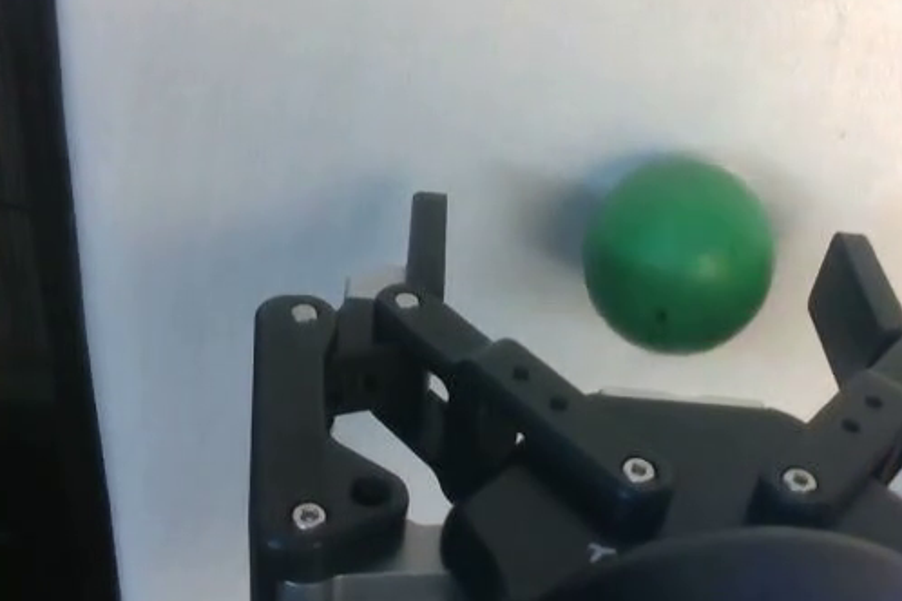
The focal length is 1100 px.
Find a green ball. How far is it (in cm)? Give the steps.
Pixel: (678, 254)
Opposite edges: (679, 154), (679, 352)
Apparent size = 352 − 154 = 198 px
Actual size ≈ 4.4 cm
Depth = focal length × actual size ÷ apparent size = 1100 × 4.4 ÷ 198 = 24.4 cm
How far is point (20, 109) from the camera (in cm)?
109.9
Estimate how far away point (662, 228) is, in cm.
23.3
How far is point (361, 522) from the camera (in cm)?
14.3
